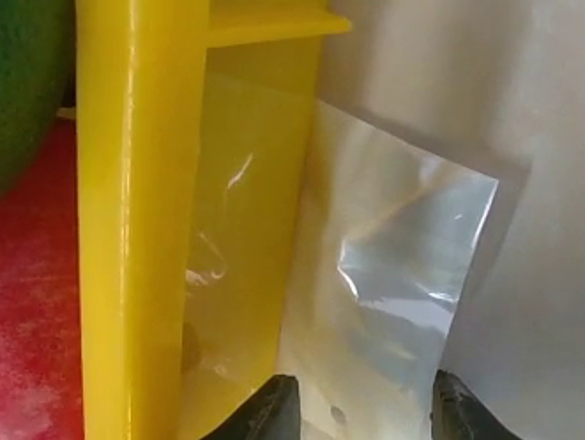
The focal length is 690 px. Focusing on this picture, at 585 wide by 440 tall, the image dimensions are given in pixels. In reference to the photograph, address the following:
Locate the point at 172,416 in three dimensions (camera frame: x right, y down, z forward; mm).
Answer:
(-20, 32, 113)

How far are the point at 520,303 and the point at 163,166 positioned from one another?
0.242ft

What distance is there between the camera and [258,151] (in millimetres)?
128

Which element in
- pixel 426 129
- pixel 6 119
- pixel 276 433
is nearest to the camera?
pixel 6 119

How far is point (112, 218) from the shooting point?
3.63 inches

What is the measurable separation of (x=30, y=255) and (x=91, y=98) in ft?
0.127

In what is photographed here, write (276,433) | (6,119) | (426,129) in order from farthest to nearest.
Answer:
(426,129) → (276,433) → (6,119)

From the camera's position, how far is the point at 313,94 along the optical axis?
5.53 inches

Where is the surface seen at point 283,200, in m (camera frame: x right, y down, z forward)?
(-0.002, -0.004, 0.144)

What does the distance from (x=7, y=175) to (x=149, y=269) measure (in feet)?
0.070

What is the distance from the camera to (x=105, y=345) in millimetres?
101

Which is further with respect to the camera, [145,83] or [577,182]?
[577,182]

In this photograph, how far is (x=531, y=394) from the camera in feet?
0.434

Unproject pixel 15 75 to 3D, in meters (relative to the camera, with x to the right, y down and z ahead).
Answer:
(-0.030, -0.016, 0.080)

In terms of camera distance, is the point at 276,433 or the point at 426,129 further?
the point at 426,129

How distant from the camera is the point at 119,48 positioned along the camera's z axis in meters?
0.083

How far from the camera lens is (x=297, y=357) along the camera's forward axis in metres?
0.167

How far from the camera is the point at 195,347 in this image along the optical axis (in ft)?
0.438

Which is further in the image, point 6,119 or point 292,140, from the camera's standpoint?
point 292,140

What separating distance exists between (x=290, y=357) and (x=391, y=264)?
4.1 cm

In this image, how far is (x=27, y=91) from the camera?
8.3 cm

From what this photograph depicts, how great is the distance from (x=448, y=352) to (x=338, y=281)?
2.9 centimetres

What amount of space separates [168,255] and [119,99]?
2.4 cm
